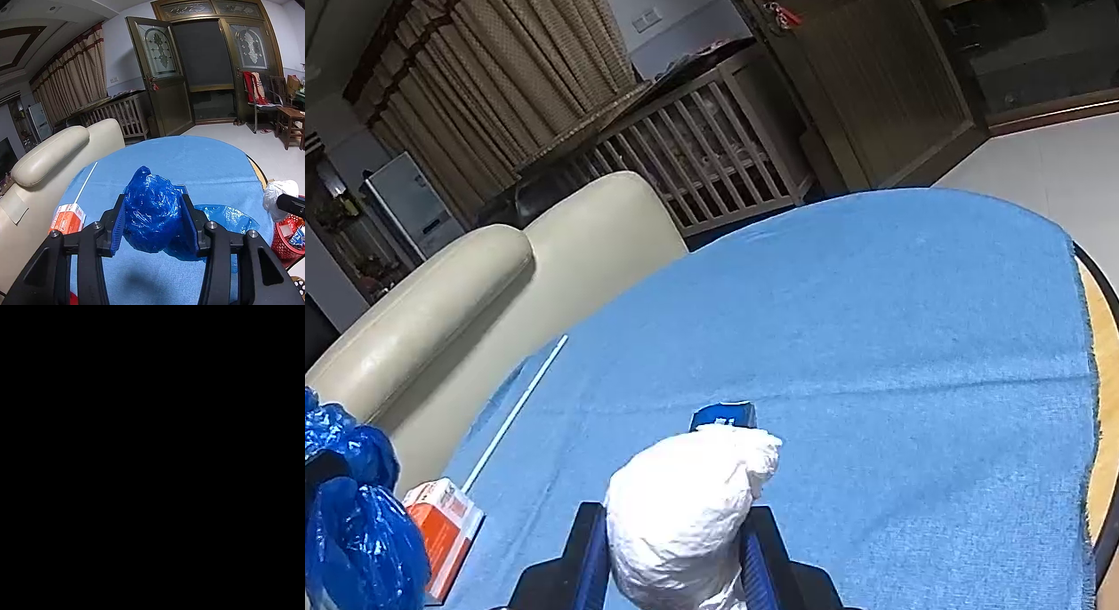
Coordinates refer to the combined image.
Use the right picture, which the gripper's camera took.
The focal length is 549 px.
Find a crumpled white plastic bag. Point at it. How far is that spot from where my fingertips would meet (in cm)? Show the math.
Where the fingertips would meet: at (672, 522), depth ≈ 12.9 cm
Crumpled white plastic bag: at (688, 529), depth ≈ 10.5 cm
Ahead = object depth - fingertip depth = 10.5 - 12.9 = -2.4 cm
Right of the fingertips ≈ 0.3 cm
Down from the fingertips ≈ -0.5 cm
Total distance = √(ahead² + right² + down²) = √((-2.4)² + 0.3² + (-0.5)²) = 2.5 cm
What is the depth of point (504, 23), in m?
2.772
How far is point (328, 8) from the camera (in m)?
2.630
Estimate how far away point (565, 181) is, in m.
2.708
